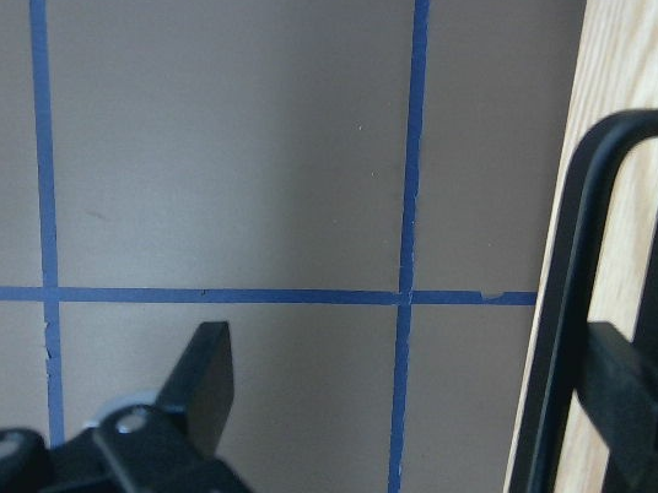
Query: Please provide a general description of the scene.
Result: The view shows a grey surface marked with blue lines that cross to form a grid. A black, curved bar stands at the right in front of a strip of light wood grain. Dark gripper parts are visible at the lower left and the right edge.
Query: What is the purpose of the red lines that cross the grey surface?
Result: The lines are blue, not red; their purpose is not evident.
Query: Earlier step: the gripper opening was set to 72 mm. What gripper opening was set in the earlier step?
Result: The gripper opening was set to 72 mm.
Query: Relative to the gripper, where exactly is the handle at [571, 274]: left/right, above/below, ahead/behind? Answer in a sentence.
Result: The arm brings its fingertips to the handle at [571, 274] by translating the gripper 0.038 m to the right, 0.026 m up and 0.020 m back.
